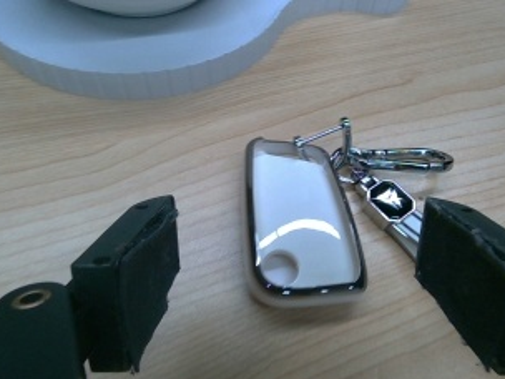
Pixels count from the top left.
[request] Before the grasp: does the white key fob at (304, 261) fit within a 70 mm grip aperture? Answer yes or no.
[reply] yes
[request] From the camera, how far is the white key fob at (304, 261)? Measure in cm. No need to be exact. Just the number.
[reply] 12
